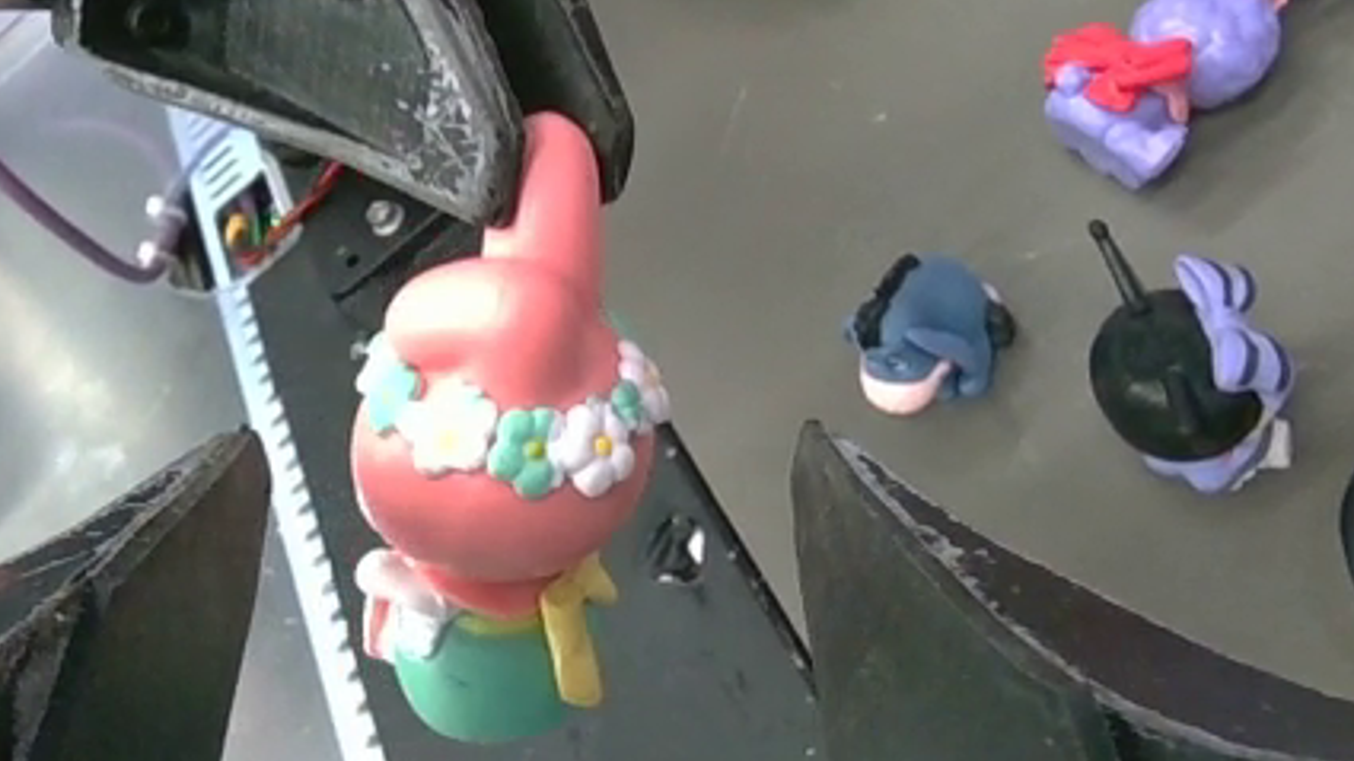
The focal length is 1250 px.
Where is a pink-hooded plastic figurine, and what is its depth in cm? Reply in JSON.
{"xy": [501, 450], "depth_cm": 14.3}
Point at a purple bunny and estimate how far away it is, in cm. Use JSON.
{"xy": [1202, 39], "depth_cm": 29.2}
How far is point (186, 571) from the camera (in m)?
0.12
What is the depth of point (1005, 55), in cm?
35.6
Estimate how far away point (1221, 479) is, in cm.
26.2
